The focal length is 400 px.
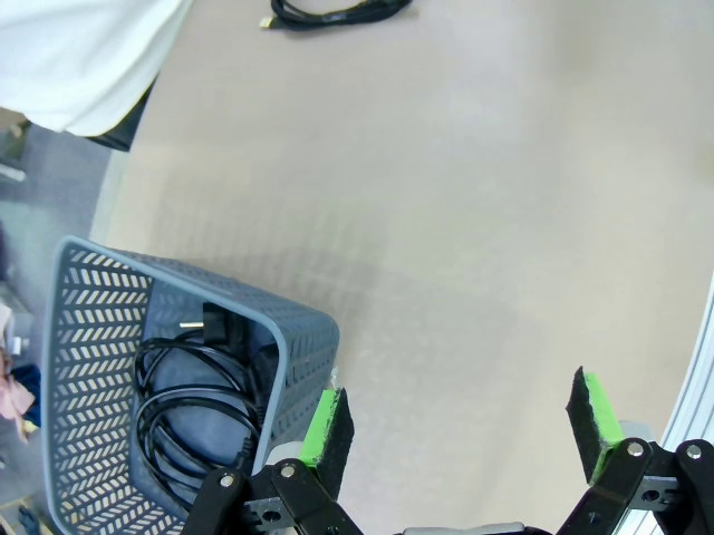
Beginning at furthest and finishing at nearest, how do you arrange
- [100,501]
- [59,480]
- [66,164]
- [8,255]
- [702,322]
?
1. [8,255]
2. [66,164]
3. [100,501]
4. [59,480]
5. [702,322]

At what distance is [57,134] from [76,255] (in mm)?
2086

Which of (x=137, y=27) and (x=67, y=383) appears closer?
(x=67, y=383)

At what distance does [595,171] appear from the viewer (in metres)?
0.283

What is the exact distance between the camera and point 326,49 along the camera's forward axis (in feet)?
1.119

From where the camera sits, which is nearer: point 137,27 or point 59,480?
point 59,480

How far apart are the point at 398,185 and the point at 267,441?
0.714 ft

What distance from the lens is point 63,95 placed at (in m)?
0.332

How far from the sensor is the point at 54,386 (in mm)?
273

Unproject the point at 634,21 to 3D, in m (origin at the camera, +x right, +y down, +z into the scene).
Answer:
(0.269, -0.246, 0.270)

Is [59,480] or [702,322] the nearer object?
[702,322]

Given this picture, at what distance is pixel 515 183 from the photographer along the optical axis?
300mm

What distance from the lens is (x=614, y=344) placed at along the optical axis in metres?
0.277

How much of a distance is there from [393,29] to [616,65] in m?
0.210

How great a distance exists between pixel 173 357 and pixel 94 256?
127mm

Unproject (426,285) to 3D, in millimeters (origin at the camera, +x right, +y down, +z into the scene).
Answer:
(54, 10, 315)

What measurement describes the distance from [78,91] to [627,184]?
1.811 ft

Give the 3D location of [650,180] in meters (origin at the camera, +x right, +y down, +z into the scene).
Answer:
(0.247, -0.079, 0.271)

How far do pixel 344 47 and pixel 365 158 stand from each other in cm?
11.7

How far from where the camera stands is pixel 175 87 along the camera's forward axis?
382mm

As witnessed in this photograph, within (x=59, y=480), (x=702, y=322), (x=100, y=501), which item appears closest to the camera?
(x=702, y=322)

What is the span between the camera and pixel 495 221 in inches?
11.93

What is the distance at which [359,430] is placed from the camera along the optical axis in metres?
0.324
